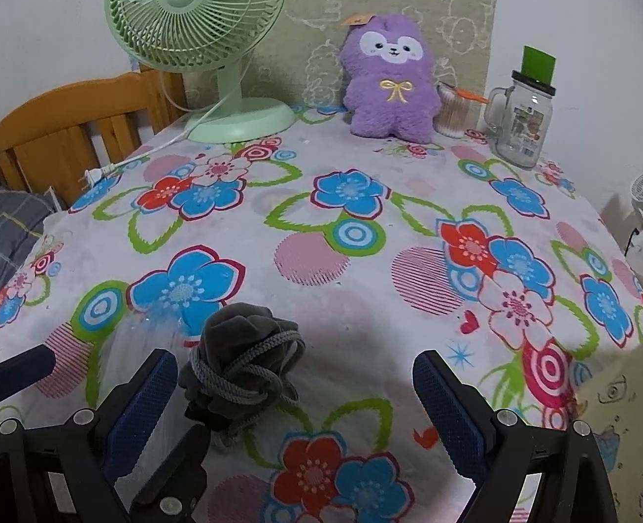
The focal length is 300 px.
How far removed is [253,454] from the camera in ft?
0.406

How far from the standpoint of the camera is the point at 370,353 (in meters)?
0.168

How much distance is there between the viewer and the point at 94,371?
0.467ft

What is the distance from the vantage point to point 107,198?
27.9 centimetres

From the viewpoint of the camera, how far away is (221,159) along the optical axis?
0.337m

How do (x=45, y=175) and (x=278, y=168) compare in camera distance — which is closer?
(x=278, y=168)

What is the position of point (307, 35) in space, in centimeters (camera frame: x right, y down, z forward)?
(-1.5, -38.4, 41.1)

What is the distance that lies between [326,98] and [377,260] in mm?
401

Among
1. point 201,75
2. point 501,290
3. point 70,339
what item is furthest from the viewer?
point 201,75

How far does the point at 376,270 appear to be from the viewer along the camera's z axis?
0.703ft

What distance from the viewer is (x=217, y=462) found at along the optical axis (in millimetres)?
118

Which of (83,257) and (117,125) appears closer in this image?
(83,257)

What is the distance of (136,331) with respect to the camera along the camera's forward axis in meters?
0.167

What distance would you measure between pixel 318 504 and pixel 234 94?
0.467m

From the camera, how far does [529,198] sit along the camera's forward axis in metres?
0.313

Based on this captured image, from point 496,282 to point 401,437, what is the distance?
14.4 cm

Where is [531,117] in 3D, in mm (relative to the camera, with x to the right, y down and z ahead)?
(308, -207, 323)

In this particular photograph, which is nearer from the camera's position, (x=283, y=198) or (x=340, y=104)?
(x=283, y=198)

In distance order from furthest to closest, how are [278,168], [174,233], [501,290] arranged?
[278,168] > [174,233] > [501,290]

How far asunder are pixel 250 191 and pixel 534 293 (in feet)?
0.901

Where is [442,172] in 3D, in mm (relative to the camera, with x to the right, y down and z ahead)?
(146, -105, 332)

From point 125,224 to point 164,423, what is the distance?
0.199 metres

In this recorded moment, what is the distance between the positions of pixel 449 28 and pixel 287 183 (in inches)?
16.23
